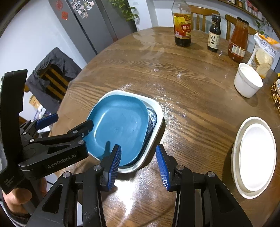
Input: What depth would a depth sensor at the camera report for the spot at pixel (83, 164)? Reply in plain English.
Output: Roughly 8.1 in.
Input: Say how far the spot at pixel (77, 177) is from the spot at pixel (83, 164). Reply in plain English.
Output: I'd say 6.7 in.
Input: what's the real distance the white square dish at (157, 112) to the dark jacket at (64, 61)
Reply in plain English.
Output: roughly 36.9 in
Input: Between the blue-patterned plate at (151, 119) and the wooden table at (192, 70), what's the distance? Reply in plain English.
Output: Around 7.6 in, point to point.
